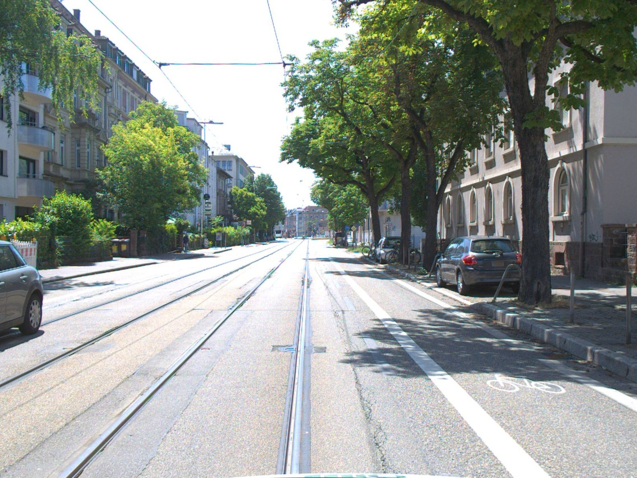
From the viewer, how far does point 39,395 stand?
6219 millimetres

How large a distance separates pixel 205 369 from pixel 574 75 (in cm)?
1059

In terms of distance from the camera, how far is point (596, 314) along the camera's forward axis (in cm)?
1137

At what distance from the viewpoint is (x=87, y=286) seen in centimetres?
1914

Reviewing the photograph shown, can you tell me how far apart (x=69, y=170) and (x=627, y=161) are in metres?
38.4

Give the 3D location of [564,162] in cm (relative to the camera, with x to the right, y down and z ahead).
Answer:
(856, -253, 2230)

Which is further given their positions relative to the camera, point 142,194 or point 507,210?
point 142,194

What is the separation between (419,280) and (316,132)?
2311 centimetres

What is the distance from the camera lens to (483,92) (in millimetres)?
22090

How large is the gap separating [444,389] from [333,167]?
3787 cm

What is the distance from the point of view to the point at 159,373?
720cm

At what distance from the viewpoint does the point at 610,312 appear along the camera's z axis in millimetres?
11550

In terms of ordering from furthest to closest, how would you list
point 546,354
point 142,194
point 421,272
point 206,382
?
point 142,194 → point 421,272 → point 546,354 → point 206,382

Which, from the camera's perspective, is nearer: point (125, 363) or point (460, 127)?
point (125, 363)

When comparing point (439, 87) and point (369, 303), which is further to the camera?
point (439, 87)

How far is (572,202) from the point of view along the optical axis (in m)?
22.6

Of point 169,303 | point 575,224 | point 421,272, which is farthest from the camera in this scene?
point 421,272

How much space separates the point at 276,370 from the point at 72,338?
394 cm

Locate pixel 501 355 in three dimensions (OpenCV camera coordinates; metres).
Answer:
(2.42, 1.46, 8.50)

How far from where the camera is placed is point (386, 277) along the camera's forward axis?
22564mm

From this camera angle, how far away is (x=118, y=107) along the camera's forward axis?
193ft

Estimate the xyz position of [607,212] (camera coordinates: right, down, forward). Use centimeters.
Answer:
(876, -76, 1943)

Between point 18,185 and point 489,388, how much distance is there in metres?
36.2
